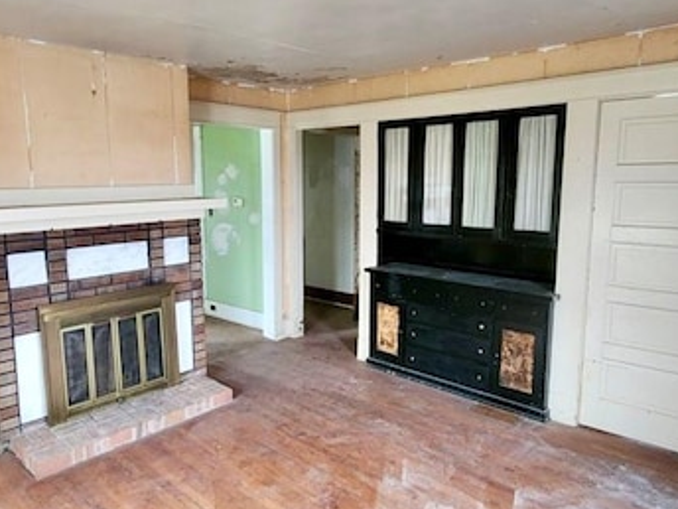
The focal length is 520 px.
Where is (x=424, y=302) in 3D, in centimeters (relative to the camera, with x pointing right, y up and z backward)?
(66, -39, -424)

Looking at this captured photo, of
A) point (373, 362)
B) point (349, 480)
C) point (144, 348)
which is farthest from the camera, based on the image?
point (373, 362)

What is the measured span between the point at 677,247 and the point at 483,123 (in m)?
1.50

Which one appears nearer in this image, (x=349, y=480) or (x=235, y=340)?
(x=349, y=480)

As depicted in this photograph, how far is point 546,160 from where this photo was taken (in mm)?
3740

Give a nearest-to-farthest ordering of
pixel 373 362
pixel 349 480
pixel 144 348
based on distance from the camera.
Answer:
pixel 349 480
pixel 144 348
pixel 373 362

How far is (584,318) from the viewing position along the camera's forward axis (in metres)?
3.62

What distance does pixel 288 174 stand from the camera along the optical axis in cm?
512

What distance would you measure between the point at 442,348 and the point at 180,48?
2.91m

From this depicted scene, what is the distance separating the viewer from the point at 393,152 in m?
4.51

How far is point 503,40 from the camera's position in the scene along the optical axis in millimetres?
3334

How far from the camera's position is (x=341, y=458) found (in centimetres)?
314

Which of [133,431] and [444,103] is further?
[444,103]

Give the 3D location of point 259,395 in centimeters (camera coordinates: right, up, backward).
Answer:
(-64, -109, -399)

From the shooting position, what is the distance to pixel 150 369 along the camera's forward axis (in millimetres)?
3740

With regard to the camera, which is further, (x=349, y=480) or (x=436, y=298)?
(x=436, y=298)

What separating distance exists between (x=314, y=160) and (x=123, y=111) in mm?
3400

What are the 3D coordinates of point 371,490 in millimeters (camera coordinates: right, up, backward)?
(155, -1265, -2836)

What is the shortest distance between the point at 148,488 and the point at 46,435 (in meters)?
0.87

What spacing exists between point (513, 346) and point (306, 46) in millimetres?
2507

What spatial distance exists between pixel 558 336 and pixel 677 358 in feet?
2.15

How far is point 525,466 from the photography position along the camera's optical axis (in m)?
3.13

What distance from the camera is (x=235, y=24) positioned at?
2750mm
